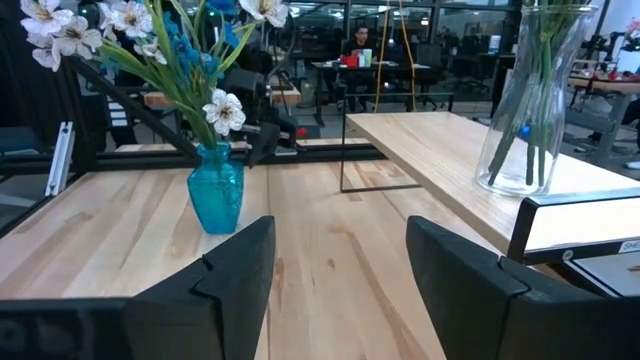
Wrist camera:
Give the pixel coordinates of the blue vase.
(217, 196)
